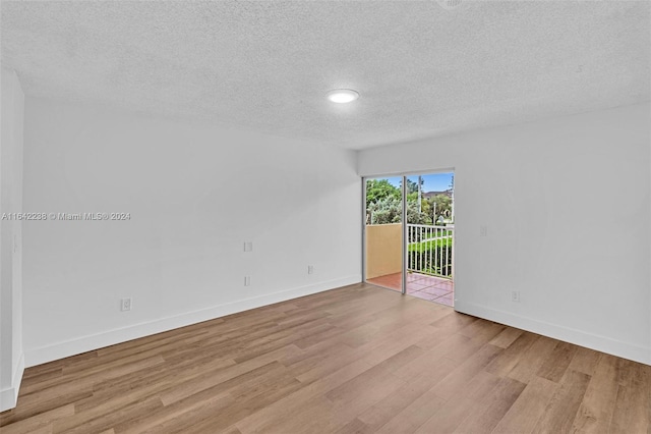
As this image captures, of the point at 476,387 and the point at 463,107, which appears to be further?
the point at 463,107

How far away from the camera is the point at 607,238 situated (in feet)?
9.96

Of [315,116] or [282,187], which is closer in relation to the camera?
[315,116]

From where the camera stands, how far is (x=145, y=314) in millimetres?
3404

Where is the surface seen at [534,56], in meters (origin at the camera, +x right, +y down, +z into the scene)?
(1.36, -1.05, 2.03)

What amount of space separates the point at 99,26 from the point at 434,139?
3887 mm

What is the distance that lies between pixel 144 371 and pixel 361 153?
14.4 feet

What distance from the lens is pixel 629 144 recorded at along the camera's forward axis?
2.92 meters

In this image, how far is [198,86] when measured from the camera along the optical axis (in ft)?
8.39

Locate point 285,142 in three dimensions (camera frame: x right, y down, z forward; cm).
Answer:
(-59, -110, 457)

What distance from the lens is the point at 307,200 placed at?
4.89m

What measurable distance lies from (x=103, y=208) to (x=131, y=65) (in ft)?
5.37

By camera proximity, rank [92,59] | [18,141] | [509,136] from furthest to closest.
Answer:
[509,136], [18,141], [92,59]

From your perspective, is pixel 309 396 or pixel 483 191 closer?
pixel 309 396

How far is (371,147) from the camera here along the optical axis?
206 inches

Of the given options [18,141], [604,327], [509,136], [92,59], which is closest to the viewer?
[92,59]

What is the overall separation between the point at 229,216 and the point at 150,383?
2059mm

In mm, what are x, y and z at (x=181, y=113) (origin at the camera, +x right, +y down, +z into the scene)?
(-1527, -1095, 3297)

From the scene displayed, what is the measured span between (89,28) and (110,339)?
2.85 metres

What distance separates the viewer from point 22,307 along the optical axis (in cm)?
275

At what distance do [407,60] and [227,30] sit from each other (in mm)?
1153

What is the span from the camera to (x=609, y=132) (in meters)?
3.02

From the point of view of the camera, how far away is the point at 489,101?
2.88 meters
